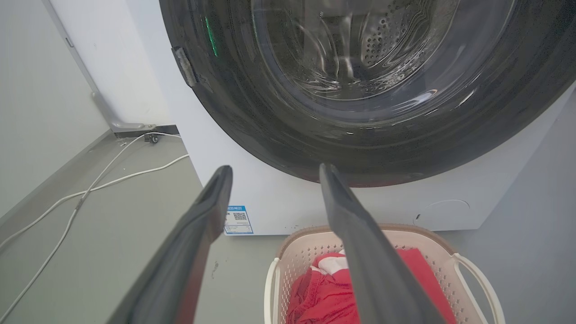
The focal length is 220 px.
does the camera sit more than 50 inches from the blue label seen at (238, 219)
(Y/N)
N
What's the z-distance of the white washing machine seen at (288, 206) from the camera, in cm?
46.9 centimetres
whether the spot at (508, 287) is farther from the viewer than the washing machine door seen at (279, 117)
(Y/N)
Y
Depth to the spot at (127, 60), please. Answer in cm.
87.0 centimetres
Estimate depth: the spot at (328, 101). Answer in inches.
14.1 inches
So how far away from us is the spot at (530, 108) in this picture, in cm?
26.7 centimetres
